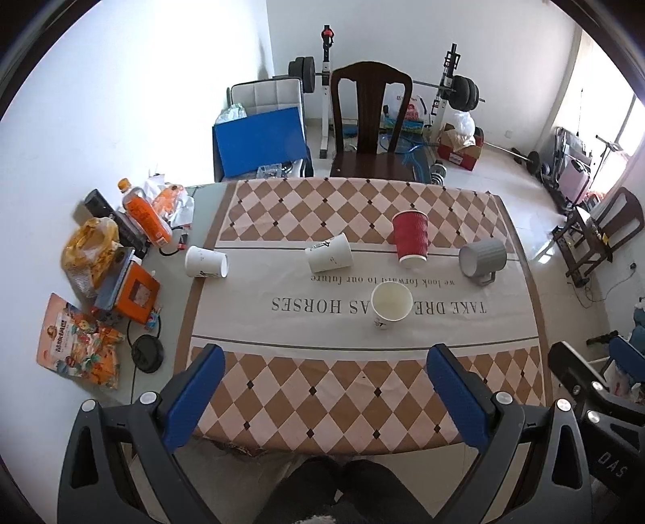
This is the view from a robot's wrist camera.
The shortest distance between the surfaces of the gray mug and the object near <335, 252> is 26.6 cm.
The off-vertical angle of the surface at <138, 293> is 1 deg.
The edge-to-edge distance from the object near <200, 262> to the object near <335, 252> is 18.2 cm.
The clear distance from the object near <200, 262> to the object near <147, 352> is 16.7 cm.
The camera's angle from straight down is 31 deg.
